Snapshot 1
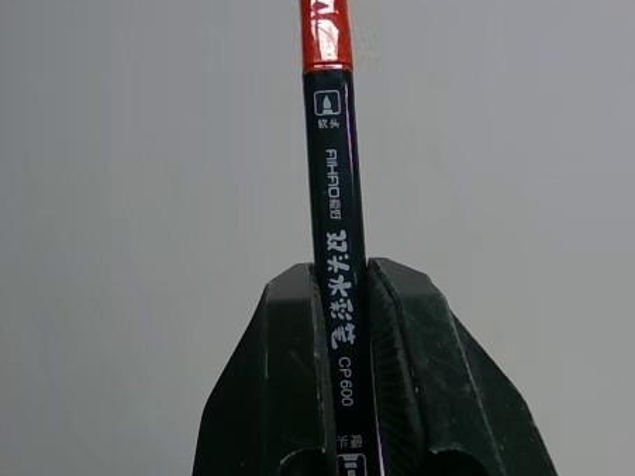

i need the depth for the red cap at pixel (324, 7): 10.2 cm
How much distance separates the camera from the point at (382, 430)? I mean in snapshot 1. 7.5 cm
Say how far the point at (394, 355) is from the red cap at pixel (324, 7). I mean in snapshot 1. 6.6 cm
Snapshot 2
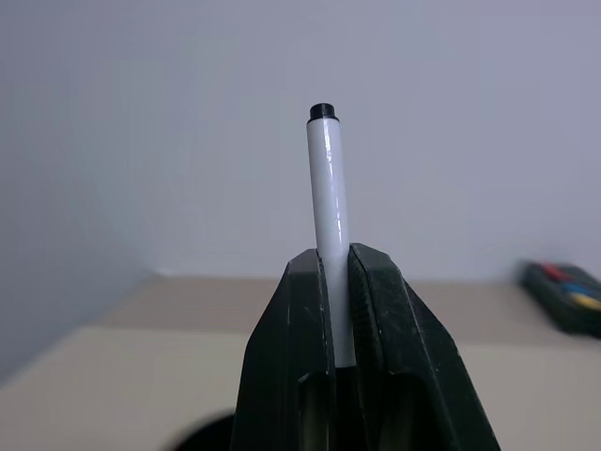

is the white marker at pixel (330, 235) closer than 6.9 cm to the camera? nope
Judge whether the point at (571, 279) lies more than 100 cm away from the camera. nope
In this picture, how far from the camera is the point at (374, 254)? 8.4 cm
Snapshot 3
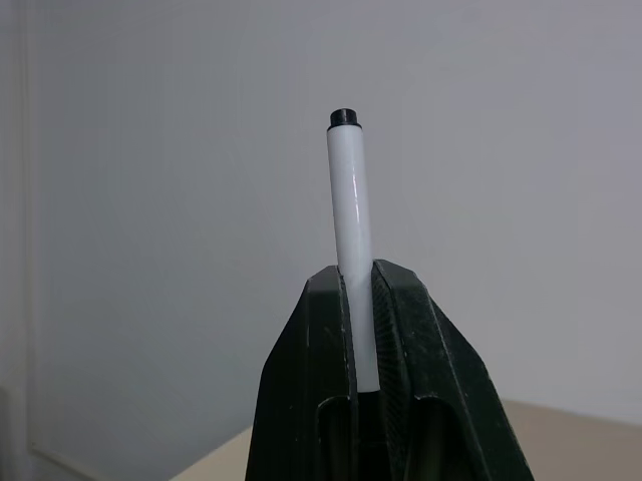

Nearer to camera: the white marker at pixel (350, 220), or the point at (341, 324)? the point at (341, 324)
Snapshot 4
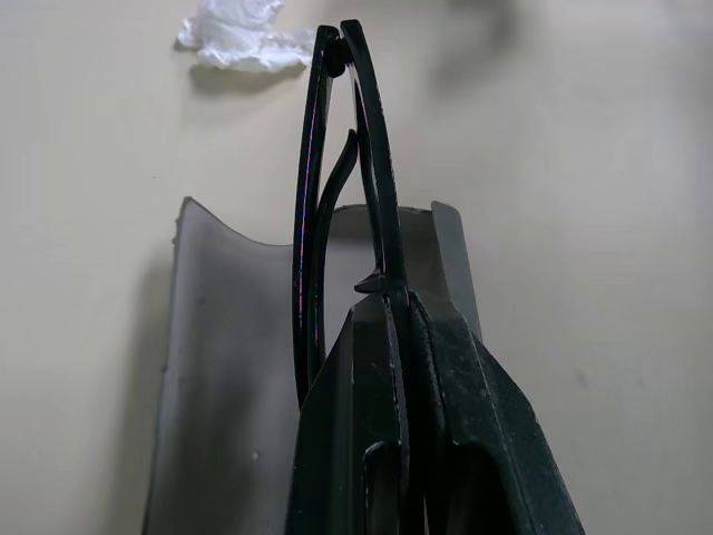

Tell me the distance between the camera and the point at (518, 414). 6.1 cm
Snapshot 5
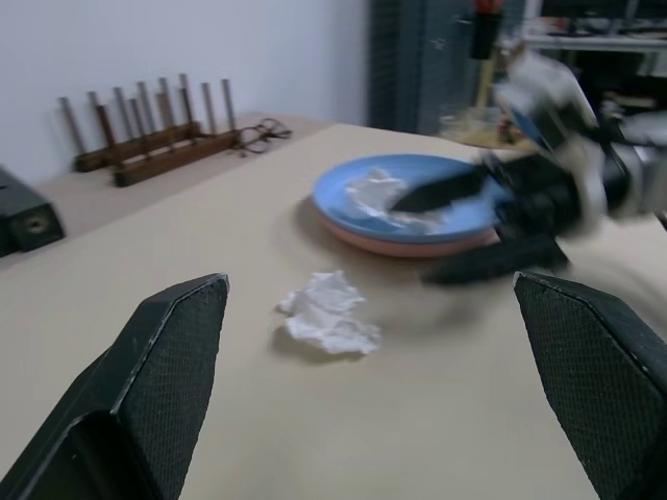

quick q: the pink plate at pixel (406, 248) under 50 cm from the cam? yep
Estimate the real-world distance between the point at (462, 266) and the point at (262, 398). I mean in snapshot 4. 10.0 cm
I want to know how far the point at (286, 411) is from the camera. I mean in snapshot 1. 6.3 cm
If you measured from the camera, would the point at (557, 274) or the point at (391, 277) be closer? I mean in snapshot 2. the point at (391, 277)
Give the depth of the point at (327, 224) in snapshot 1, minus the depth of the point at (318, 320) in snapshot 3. 2.5 cm
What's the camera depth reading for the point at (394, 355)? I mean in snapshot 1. 7.3 cm
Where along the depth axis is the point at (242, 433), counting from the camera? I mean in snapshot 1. 6.3 cm
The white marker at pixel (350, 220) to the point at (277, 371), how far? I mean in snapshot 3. 4.2 cm
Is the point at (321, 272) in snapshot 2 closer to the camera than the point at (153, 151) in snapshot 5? yep
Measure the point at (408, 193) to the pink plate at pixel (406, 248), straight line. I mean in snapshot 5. 4.7 cm
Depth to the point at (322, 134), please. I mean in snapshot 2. 9.9 cm
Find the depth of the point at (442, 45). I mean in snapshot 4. 25.6 cm
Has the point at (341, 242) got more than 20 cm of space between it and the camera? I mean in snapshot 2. nope
